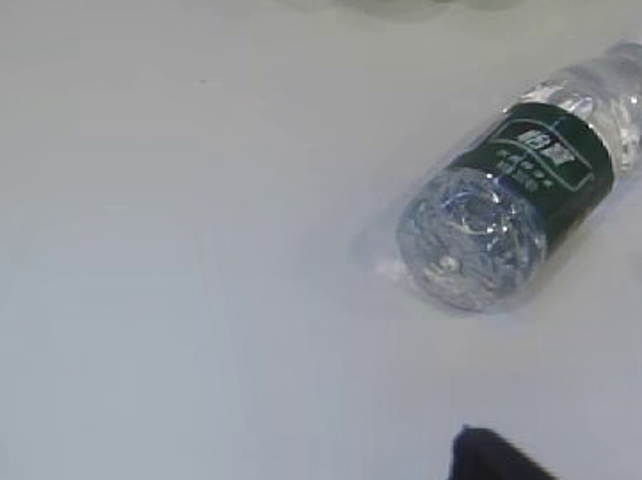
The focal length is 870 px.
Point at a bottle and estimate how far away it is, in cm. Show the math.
Position in the image: (484, 224)
Endpoints: (493, 128), (586, 214)
Size in pixels = sqrt((586 - 493)^2 + (214 - 128)^2) = 127 px
Actual size: about 5.4 cm
Depth = focal length * actual size / size in pixels = 870 * 5.4 / 127 = 37.0 cm
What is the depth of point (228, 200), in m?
0.457
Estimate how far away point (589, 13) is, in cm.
51.7
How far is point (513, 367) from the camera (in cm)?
38.1
